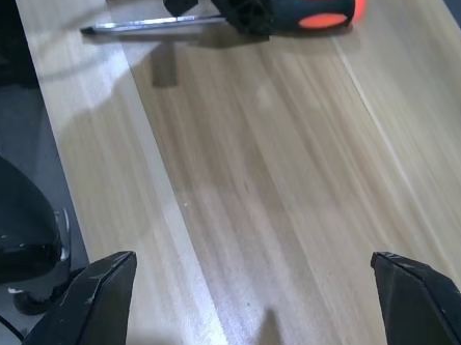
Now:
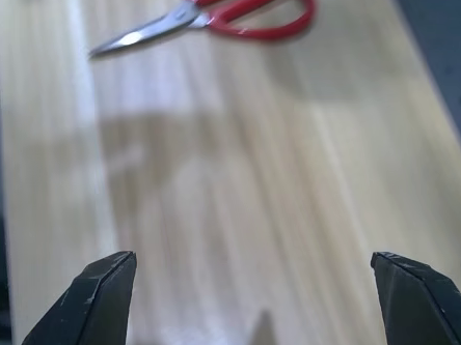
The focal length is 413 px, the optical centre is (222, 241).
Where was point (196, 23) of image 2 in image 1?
out of view
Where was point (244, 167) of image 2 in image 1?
[270, 87]
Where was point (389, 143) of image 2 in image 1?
[401, 52]
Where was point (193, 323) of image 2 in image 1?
[247, 229]
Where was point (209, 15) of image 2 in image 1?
out of view
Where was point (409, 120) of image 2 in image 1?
[417, 29]
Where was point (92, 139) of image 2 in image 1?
[126, 76]
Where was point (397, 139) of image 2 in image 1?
[407, 47]
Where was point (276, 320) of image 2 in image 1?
[320, 219]
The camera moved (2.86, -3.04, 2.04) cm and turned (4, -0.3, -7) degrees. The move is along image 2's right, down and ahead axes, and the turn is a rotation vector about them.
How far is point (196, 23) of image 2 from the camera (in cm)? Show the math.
Match in image 1: out of view, so can't triangulate
Estimated depth ≈ 27.7 cm
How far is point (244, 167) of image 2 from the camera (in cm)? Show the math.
Match in image 1: (270, 87)
Lens distortion: small
With the camera's turn undone = (270, 87) rotated by (-4, 0.3, 7) degrees = (287, 126)
Parallax in x = 287 − 244 = 43 px
Pixels from centre = 287 − 222 = 65 px
Depth = (focal length × move right − pixels from centre × move ahead) / parallax = (413 × 2.86 − 65 × 2.04) / 43 = (1181.18 − 132.6) / 43 = 1048.58 / 43 = 24.4 cm
